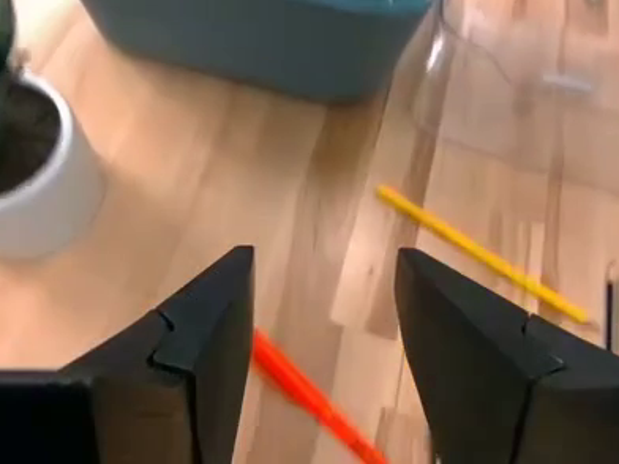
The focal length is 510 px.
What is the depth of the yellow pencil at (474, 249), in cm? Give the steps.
Actual size ≈ 16.3 cm
Edge pixels: (378, 189), (588, 321)
Size in the image = √((588 − 378)² + (321 − 189)²) = 248 px
Distance from the camera = focal length × actual size ÷ size in the image = 510 × 16.3 ÷ 248 = 33.5 cm
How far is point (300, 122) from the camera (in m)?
0.394
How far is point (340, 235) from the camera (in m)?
0.355
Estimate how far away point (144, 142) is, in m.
0.377
